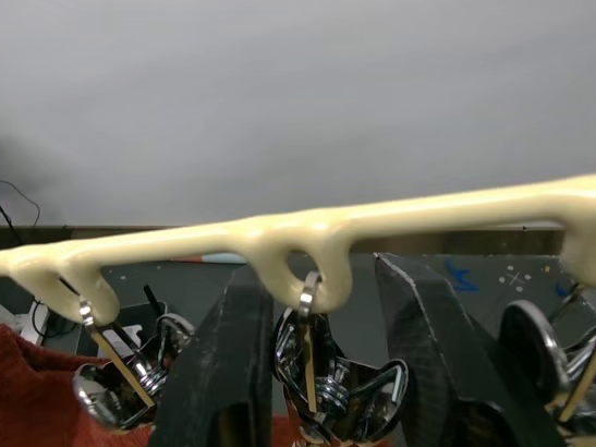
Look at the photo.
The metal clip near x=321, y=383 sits 8.8 cm from the camera.
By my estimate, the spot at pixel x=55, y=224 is 116.2 cm from the camera.
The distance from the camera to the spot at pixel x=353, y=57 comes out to 73.1 cm.
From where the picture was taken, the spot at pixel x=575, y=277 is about 7.2 cm away.
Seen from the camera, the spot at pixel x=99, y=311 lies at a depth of 8.5 cm.
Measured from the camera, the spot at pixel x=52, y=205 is 110.0 cm away.
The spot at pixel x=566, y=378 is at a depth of 7.6 cm.
